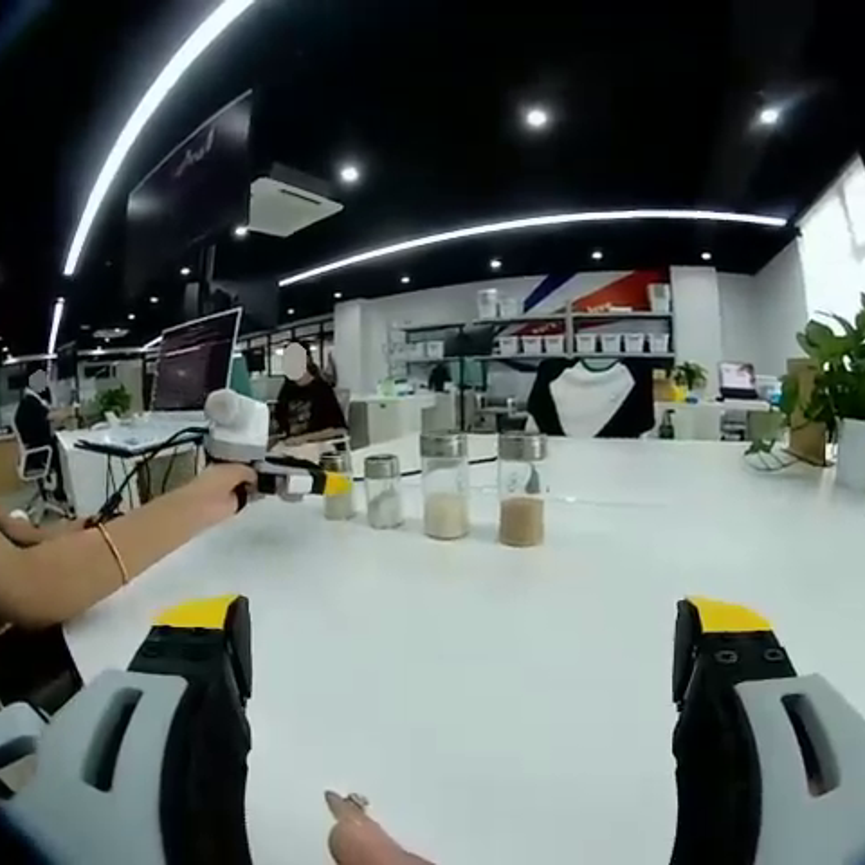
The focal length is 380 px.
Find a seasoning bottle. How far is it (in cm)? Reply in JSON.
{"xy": [521, 449], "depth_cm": 39.3}
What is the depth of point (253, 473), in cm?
36.5
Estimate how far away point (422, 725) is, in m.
0.167
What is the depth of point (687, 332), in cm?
423.3
